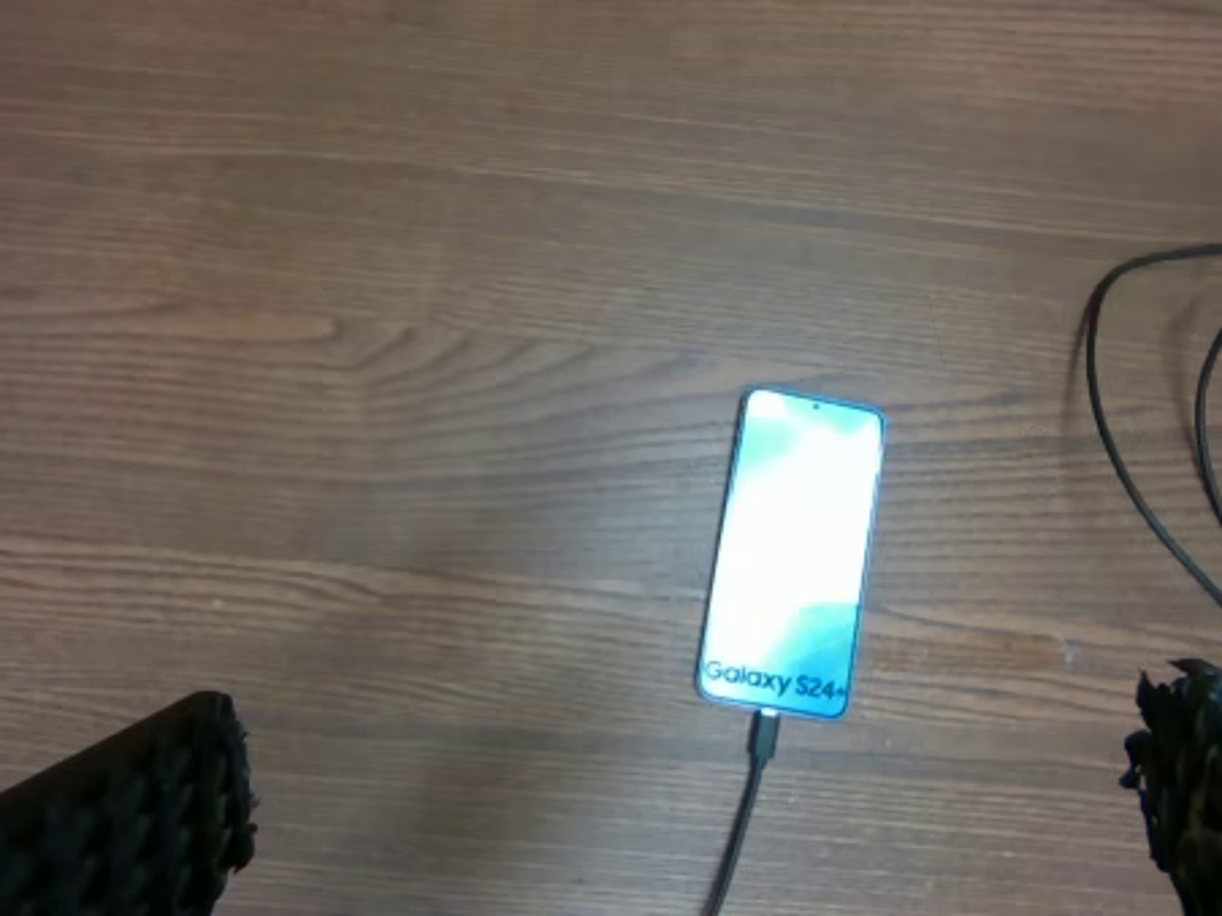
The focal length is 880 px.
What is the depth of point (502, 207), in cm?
46.9
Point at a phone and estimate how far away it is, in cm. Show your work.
Position in the image: (781, 640)
Endpoints: (769, 707), (818, 399)
Size in the image = sqrt((818 - 769)^2 + (707 - 399)^2) = 312 px
Physical size ≈ 15.6 cm
Distance from the camera = focal length * physical size / size in the image = 880 * 15.6 / 312 = 44.0 cm
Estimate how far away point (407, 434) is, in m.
0.441
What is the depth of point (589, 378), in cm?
45.6
